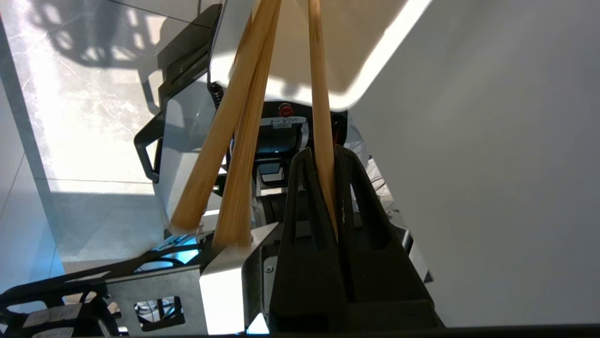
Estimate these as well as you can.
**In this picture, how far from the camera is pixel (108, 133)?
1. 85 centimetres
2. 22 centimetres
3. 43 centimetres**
1

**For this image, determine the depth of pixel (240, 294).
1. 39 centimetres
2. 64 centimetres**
1

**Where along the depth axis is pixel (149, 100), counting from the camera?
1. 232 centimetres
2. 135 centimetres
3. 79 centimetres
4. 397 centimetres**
3

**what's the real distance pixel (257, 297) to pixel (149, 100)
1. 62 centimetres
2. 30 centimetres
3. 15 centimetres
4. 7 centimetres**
1

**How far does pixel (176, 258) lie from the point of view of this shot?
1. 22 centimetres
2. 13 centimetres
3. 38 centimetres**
3

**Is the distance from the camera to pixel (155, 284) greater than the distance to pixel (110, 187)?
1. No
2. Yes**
1

